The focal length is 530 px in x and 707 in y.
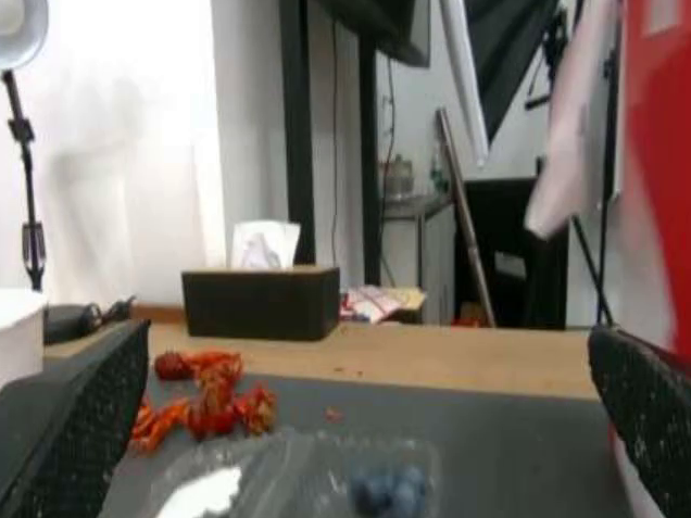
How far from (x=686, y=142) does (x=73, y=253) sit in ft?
3.43

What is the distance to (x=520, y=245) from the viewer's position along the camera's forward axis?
99.97 inches

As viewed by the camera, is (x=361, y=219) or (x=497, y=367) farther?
(x=361, y=219)

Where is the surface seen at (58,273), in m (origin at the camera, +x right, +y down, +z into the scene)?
(-0.581, 0.021, 1.035)

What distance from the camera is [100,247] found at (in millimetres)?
995

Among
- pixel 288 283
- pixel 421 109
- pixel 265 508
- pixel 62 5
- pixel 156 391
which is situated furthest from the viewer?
pixel 421 109

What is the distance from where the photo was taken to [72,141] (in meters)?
0.99

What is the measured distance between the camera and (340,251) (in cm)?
146.1

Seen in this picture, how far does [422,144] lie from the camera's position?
2620 mm

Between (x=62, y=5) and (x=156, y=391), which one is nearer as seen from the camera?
(x=156, y=391)

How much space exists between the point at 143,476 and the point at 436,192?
2.03m

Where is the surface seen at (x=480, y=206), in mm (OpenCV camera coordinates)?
(668, -190, 2683)

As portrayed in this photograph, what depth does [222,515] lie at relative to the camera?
1.202 feet

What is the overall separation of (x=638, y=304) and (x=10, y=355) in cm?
53.2

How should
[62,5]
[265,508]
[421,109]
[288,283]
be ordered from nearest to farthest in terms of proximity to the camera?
1. [265,508]
2. [288,283]
3. [62,5]
4. [421,109]

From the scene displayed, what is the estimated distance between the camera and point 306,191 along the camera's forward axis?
1011 millimetres

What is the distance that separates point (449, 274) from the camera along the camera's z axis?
266.0 centimetres

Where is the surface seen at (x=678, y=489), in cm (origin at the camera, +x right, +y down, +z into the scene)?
(5.8, 3.0, 9.1)

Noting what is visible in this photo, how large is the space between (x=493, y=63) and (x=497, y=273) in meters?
1.52

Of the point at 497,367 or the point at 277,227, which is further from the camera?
the point at 277,227

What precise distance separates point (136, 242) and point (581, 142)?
0.83m

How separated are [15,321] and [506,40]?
1.11 meters

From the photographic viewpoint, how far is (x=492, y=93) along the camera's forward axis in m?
1.26
